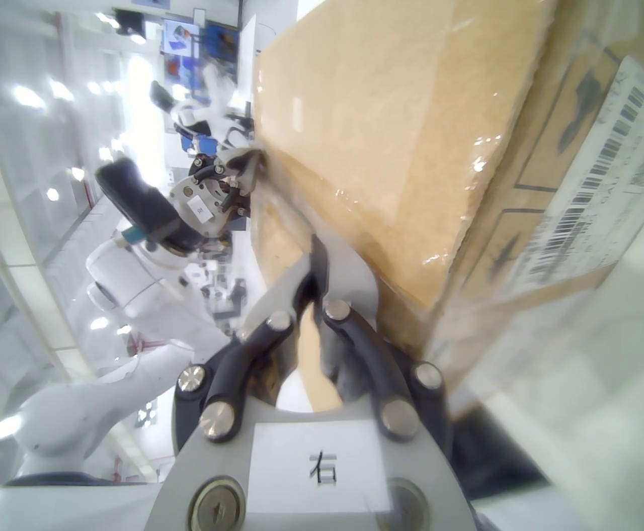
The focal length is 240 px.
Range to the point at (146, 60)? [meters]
The camera is 4.458 meters from the point at (146, 60).
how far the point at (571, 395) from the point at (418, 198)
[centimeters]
About 18.2 centimeters.
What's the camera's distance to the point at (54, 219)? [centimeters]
Somewhere near 453.5 centimeters.
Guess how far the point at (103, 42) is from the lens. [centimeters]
Depth: 410.9 centimeters.
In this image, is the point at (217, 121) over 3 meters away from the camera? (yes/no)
No.
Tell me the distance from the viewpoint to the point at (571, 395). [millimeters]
Roughly 150 millimeters.
